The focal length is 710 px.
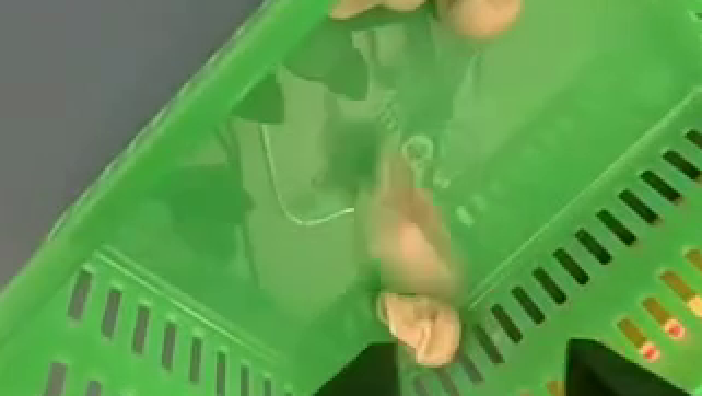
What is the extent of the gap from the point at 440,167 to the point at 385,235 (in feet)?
0.065

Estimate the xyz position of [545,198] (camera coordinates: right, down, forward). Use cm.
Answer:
(4.7, 0.0, 17.0)

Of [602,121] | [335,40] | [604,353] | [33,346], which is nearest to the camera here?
[604,353]

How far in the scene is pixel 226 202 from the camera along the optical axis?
151mm

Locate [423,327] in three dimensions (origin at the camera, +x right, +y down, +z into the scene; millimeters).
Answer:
(17, 30, 165)

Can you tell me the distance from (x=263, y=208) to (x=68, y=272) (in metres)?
0.066

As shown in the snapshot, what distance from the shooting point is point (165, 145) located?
8.6 centimetres

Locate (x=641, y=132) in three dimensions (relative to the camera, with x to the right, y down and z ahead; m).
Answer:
(0.070, -0.016, 0.168)

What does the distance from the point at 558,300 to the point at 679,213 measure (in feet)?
0.110

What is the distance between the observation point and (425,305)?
169mm

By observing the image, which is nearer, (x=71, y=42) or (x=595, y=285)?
(x=71, y=42)

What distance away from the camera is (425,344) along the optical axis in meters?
0.165

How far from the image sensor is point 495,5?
13.2 centimetres

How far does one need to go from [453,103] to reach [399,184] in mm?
21

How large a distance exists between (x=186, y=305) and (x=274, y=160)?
3.8 cm

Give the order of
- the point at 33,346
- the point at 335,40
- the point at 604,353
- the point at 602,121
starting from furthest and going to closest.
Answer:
the point at 602,121 → the point at 335,40 → the point at 33,346 → the point at 604,353

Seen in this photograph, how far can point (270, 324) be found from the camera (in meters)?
0.167

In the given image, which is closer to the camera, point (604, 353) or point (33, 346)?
point (604, 353)

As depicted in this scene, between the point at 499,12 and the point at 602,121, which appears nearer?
the point at 499,12

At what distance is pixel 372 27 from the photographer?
0.467 feet

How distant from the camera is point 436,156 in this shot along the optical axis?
0.158 meters

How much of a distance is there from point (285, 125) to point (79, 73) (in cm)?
3.8

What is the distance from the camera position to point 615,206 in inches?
6.56
